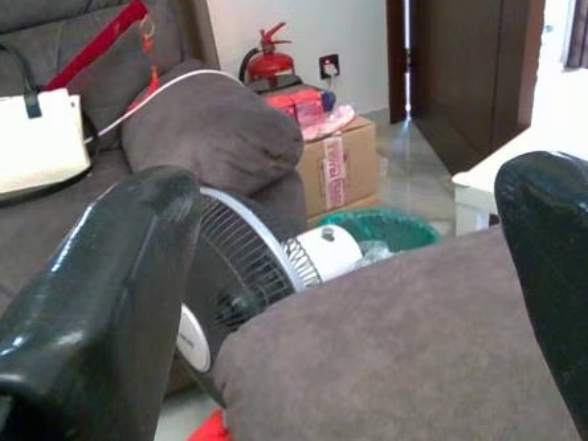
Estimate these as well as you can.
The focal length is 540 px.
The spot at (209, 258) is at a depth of 70.2 centimetres.
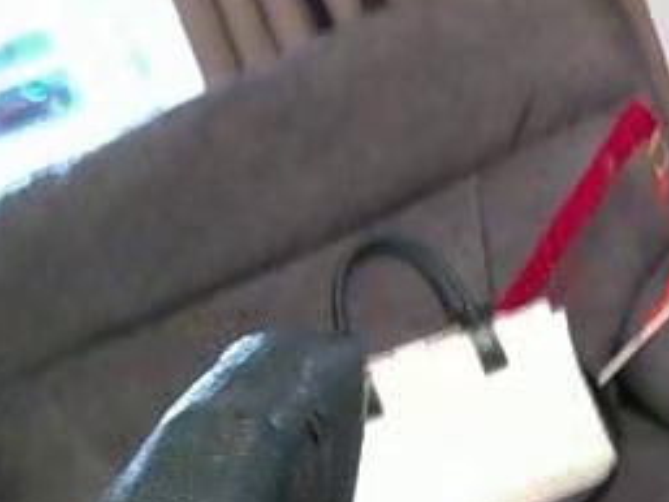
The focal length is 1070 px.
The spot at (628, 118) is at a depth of 108.9 centimetres.
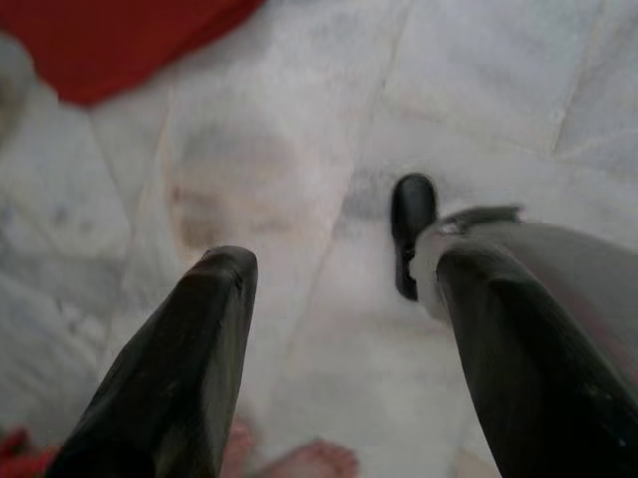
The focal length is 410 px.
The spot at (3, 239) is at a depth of 69.8 centimetres.
